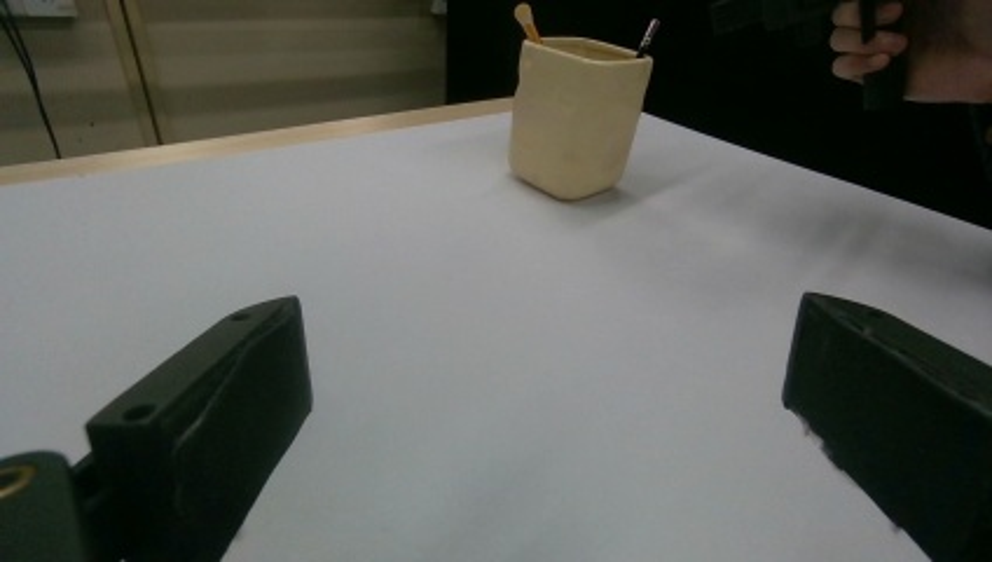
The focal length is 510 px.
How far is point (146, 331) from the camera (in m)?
0.24
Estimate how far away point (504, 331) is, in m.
0.27
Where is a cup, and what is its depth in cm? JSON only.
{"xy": [583, 76], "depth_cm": 35.5}
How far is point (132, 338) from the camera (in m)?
0.23
